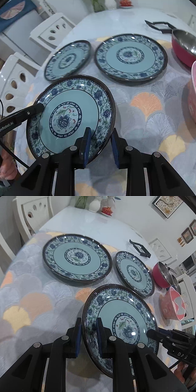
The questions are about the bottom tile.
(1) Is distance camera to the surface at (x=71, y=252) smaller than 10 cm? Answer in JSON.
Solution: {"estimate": false}
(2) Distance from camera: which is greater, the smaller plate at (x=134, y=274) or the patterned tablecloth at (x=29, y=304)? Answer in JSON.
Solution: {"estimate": "smaller plate"}
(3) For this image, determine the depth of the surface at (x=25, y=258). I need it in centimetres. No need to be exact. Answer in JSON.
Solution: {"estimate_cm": 15}
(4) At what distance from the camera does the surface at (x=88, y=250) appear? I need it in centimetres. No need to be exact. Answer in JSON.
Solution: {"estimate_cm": 24}
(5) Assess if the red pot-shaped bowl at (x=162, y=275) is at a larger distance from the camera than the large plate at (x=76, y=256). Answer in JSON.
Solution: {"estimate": true}
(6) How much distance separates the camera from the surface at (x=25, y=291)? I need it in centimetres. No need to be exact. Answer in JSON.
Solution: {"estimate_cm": 13}
